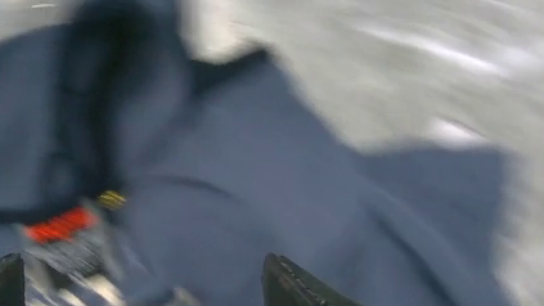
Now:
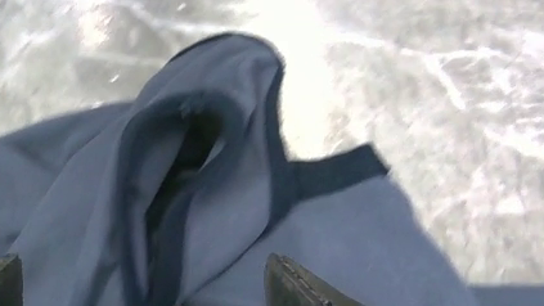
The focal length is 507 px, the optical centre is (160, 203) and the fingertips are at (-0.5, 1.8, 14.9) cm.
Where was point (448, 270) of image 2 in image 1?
[340, 147]
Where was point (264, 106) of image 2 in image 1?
[172, 12]
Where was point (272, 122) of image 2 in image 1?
[180, 28]
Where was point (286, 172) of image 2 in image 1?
[195, 71]
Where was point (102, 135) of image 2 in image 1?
[35, 55]
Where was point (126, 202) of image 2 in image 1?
[62, 101]
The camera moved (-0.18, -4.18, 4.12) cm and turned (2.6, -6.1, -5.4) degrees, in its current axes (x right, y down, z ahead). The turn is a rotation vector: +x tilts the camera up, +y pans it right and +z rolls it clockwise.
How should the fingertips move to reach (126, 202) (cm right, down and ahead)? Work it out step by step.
Match in image 1: (62, 101)
Lens distortion: small
With the camera's turn undone = (62, 101) rotated by (-2.6, 6.1, 5.4) degrees = (126, 120)
Shift in y = 120 - 202 = -82 px
Pixels from centre = 120 - 203 = -83 px
Depth = (focal length × move down - pixels from centre × move ahead) / shift = (507 × (-4.18) - (-83) × 4.12) / (-82) = (-2119.26 - (-341.96)) / (-82) = -1777.3 / (-82) = 21.7 cm
Right of the camera = (x - centre x) × depth / focal length = (126 - 160) × 21.7 / 507 = -1.5 cm
Down from the camera = (y - centre y) × depth / focal length = (202 - 203) × 21.7 / 507 = 0.0 cm
From the fingertips = (right, down, depth) - fingertips = (-1.5, 0.0, 21.7) - (-0.5, 1.8, 14.9) = (-1.0, -1.8, 6.8) cm
Would closing now pinch that exact spot? no
